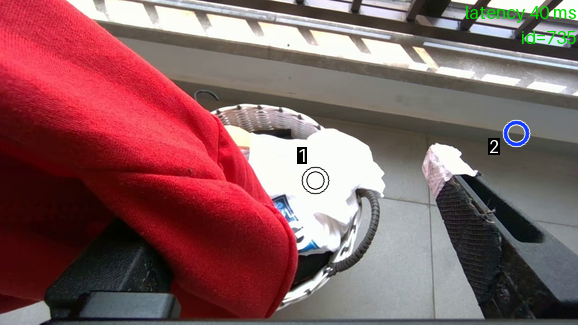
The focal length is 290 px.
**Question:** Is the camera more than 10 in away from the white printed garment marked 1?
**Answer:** yes

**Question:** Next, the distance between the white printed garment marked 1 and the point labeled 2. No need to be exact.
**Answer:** about 31 in

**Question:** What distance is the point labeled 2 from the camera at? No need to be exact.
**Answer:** about 35 in

